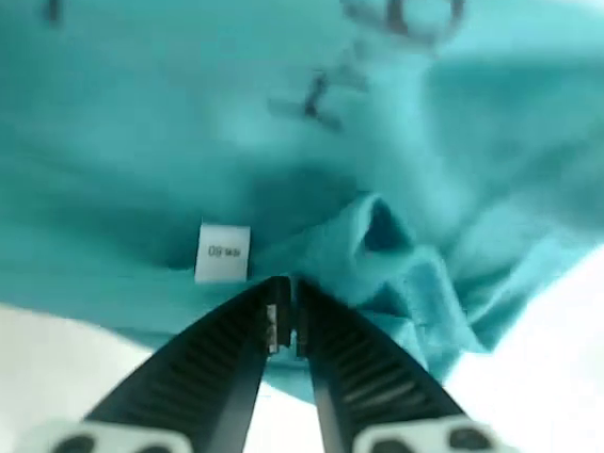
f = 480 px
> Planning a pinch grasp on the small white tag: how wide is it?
Around 15 millimeters, I'd say.
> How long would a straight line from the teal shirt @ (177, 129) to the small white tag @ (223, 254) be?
Approximately 37 millimeters.
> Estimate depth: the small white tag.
I'd say 140 millimeters.
